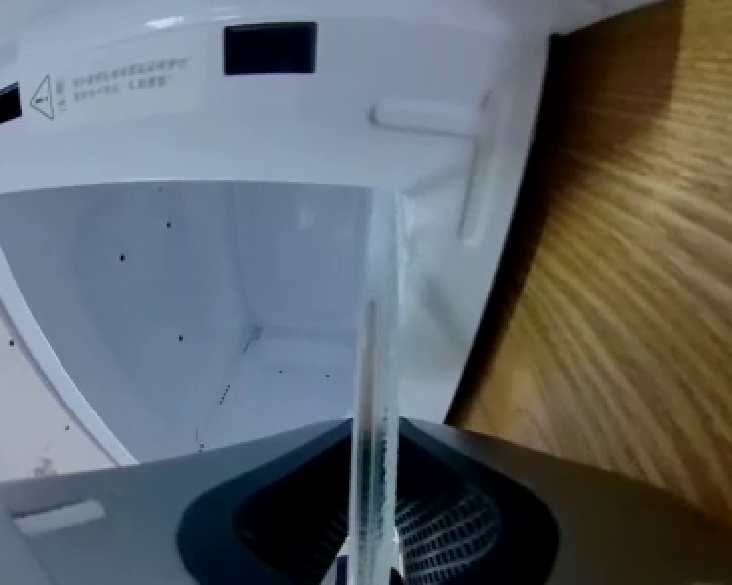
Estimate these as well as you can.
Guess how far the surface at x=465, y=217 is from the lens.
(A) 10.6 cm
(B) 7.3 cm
B
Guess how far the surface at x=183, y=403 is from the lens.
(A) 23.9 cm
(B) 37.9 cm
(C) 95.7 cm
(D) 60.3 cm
A
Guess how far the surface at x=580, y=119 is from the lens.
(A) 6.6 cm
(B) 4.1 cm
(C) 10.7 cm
A
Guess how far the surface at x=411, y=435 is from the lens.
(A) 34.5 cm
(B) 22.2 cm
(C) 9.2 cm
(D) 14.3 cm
C
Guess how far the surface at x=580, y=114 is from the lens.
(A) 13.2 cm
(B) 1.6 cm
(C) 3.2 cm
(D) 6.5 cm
D
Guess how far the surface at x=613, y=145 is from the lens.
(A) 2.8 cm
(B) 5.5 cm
B
